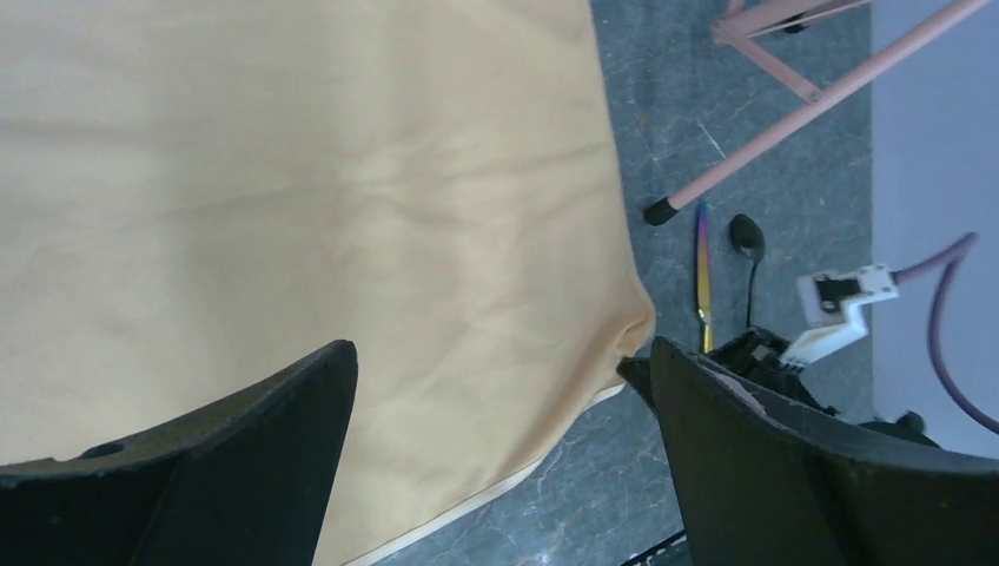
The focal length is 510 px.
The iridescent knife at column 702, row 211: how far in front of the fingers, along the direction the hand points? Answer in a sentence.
Along the gripper's pointing direction, the iridescent knife at column 702, row 211 lies ahead of the fingertips by 29.7cm.

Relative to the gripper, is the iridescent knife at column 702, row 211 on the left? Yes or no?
no

